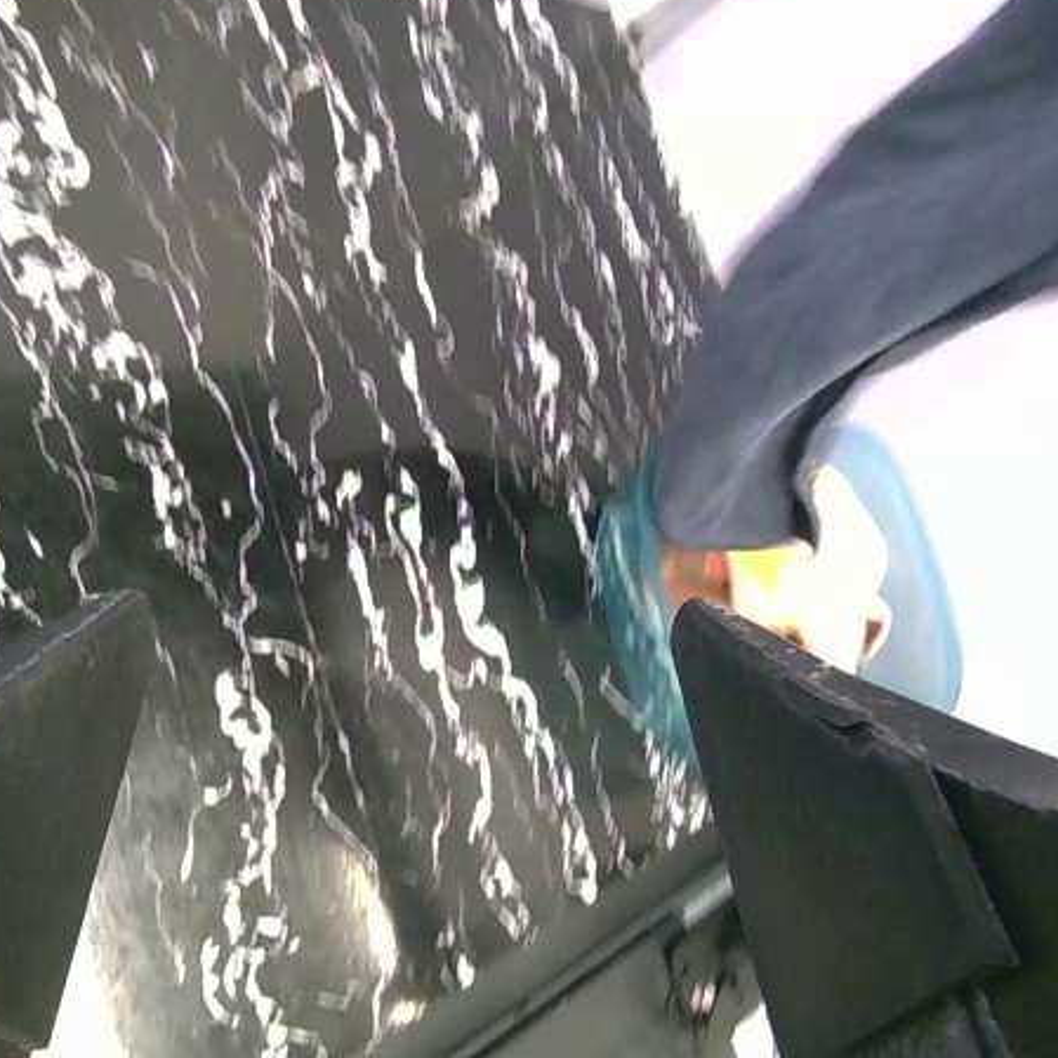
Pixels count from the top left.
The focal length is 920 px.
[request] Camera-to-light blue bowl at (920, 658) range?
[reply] 771 millimeters
